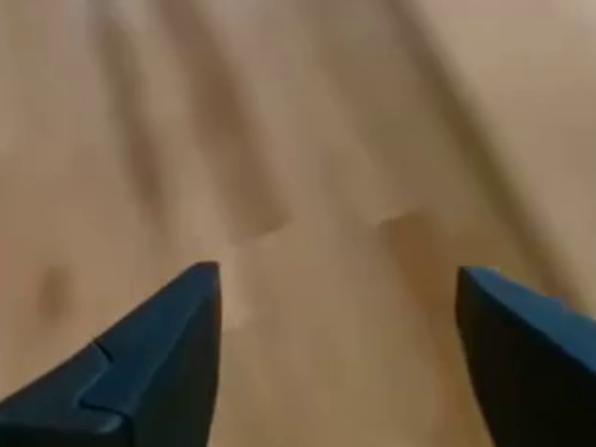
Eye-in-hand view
What's the distance to point (191, 370) from the camera position?
Answer: about 8.2 cm
how far past point (145, 424) is point (344, 368), depth-wise
Answer: about 29.9 cm
What's the spatial distance between point (216, 2) and point (191, 370)?
Answer: about 42.6 cm
Checking: how far is point (539, 24) from my camera right now?
Answer: about 39.3 cm
What depth does the camera see point (334, 293) at?
Answer: about 37.9 cm
What depth would a depth sensor at the camera report for point (216, 2)?
Answer: about 46.2 cm
